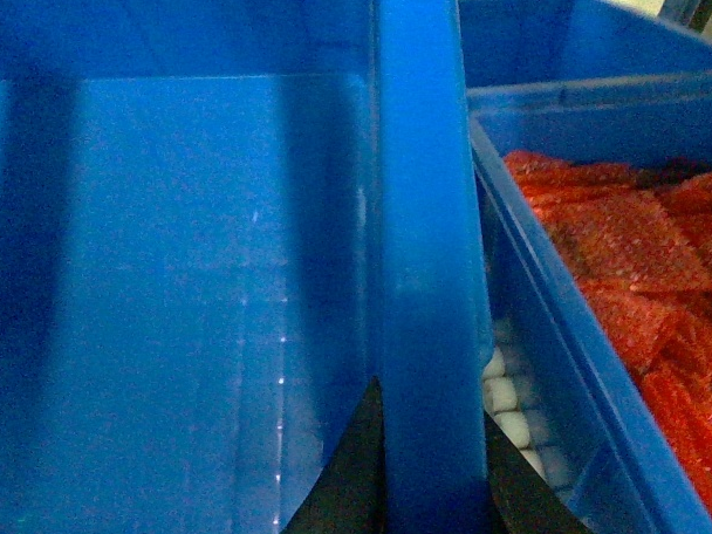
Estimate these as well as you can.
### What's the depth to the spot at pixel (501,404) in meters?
0.402 meters.

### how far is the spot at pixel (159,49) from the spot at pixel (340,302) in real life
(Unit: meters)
0.186 meters.

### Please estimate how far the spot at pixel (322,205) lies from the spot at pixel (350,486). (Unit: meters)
0.207 meters.

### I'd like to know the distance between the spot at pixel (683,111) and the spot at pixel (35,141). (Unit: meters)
0.596 meters.

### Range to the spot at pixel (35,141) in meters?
0.283 meters.

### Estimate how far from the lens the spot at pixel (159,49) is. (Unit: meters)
0.282 meters.

